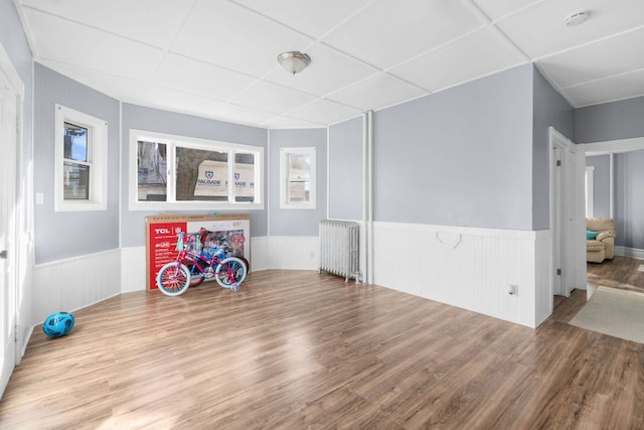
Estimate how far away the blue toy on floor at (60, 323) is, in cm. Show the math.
Edge pixels: (42, 324), (74, 324)
Real size: about 30.0 cm
Apparent size = 74 - 42 = 32 px
Focal length: about 290 px
Depth = focal length * real size / apparent size = 290 * 30.0 / 32 = 271.9 cm
